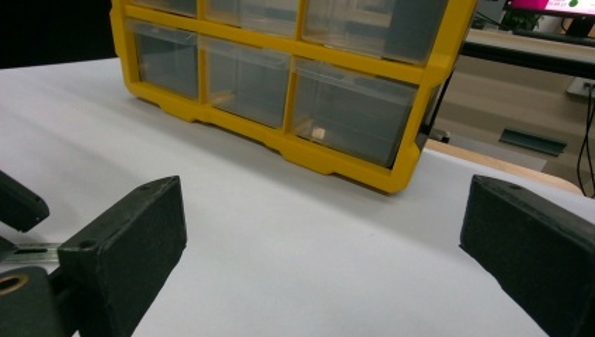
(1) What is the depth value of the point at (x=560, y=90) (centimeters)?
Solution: Around 101.7 centimeters.
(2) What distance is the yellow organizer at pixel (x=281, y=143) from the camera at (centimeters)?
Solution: Somewhere near 32.0 centimeters.
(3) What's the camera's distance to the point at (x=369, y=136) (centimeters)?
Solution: About 28.6 centimeters from the camera.
